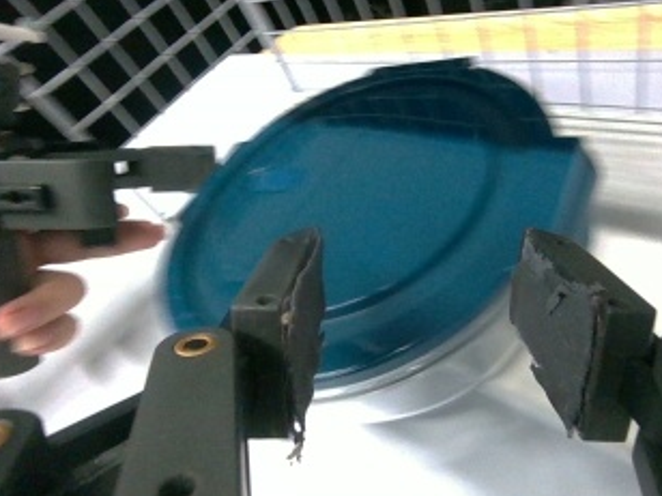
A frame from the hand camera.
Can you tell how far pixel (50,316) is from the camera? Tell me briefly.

Along the camera's viewing axis, pixel (50,316) is 0.230m out.

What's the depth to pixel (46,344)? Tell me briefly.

The distance between the lens and pixel (46,344) is 0.235m.

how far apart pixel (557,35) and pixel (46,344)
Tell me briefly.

A string stretched from pixel (557,35) to pixel (46,344) would measure 0.345m.

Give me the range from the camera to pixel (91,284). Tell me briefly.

Pixel (91,284) is at a depth of 0.364m.

